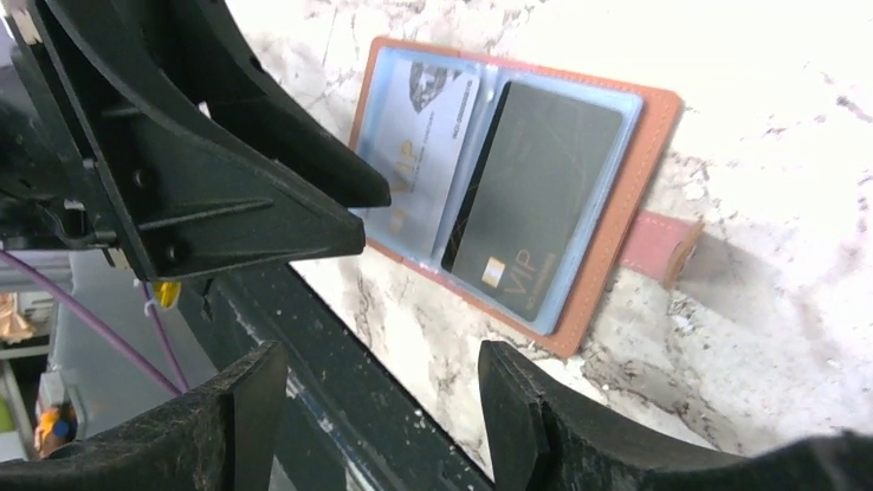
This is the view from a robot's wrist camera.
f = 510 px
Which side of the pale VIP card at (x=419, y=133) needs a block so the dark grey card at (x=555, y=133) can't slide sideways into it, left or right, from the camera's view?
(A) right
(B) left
(A)
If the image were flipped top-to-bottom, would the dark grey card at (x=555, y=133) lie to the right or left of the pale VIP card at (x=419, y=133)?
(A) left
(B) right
(B)
